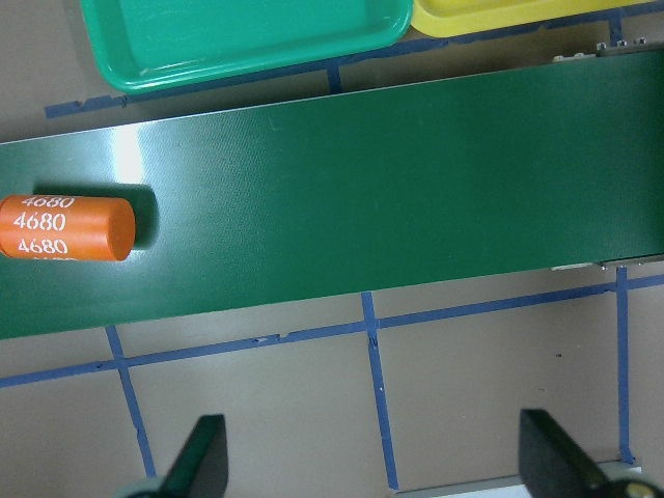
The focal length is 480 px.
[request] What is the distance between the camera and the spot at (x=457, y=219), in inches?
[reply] 14.2
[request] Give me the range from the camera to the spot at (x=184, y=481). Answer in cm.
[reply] 11.0
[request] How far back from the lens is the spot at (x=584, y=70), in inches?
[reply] 13.3
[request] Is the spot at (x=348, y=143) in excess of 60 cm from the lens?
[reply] No
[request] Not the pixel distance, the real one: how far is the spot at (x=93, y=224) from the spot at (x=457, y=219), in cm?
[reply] 26.2
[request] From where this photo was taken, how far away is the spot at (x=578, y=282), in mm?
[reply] 447
